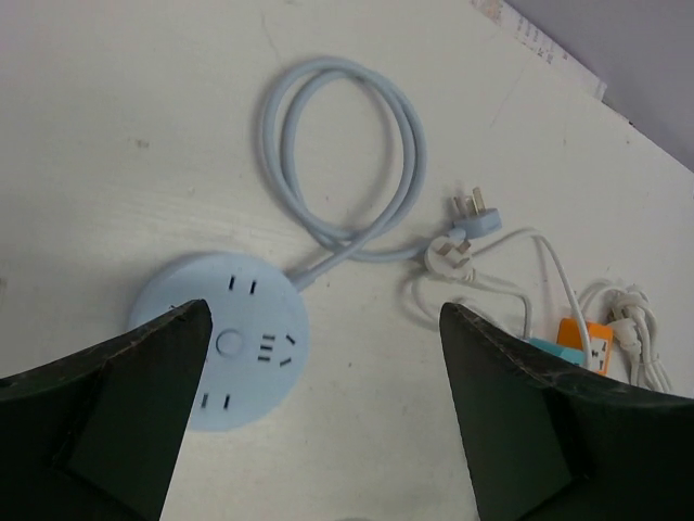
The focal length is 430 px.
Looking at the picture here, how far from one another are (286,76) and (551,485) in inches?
10.47

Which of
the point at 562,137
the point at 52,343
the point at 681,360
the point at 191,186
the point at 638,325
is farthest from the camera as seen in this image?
the point at 681,360

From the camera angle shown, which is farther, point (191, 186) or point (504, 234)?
point (504, 234)

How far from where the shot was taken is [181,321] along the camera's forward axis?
12.4 cm

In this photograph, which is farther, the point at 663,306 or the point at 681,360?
the point at 681,360

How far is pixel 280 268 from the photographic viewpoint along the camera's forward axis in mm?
282

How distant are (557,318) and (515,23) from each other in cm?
29.6

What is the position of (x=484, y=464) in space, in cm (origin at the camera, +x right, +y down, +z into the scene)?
(3.6, 4.9, 10.5)

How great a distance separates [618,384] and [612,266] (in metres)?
0.51

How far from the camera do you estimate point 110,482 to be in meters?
0.09

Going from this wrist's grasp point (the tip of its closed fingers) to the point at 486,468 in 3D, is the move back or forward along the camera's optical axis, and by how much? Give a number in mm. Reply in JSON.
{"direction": "back", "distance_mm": 46}

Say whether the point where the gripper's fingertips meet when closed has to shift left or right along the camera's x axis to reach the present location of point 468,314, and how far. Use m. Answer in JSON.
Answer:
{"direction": "right", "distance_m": 0.045}

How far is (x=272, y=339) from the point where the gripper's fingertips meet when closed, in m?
0.11

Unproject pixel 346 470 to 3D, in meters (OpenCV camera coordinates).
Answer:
(0.006, 0.154, 0.317)

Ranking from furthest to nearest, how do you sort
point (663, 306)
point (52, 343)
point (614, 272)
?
point (663, 306)
point (614, 272)
point (52, 343)

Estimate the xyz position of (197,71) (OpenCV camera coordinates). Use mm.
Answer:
(-83, -114, 249)

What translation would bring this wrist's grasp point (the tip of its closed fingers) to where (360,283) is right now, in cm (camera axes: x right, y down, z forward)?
(2.1, -0.3, 16.6)

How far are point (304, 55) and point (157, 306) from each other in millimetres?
188

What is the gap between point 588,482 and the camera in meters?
0.06

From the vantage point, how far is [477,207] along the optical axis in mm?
349

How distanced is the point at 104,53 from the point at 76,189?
74mm

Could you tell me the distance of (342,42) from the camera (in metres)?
0.30

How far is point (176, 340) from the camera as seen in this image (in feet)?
0.39

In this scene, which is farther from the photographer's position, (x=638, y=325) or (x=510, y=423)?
(x=638, y=325)

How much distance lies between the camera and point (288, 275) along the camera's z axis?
0.29 m

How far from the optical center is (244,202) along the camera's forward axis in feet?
0.88

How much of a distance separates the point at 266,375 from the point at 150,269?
90mm
